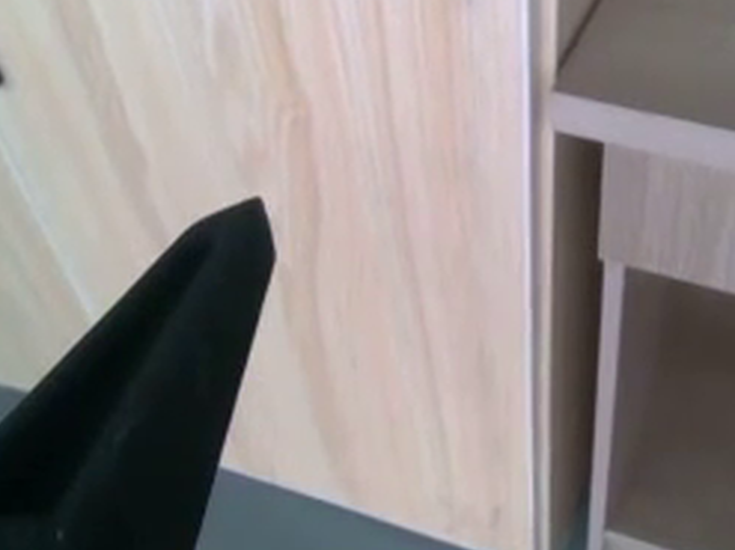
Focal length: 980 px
Give me the depth of the point at x=325, y=486. I need it in millimetres. Answer in JSON.

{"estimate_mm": 1083}

Give me the depth of the point at x=549, y=319. I need it in millimetres. Answer in JSON.

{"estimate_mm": 721}

Give me the depth of the point at x=679, y=396. I need it in millimetres. Answer in JSON.

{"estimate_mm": 1080}

Give me the depth of the point at x=337, y=503. I need it in millimetres. Answer in JSON.

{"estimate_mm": 1104}

Give me the depth of the point at x=501, y=370. I need it in millimetres. Answer in JSON.

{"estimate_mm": 780}

Give me the depth of the point at x=147, y=179. I need it in millimetres. Answer in JSON.

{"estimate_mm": 794}

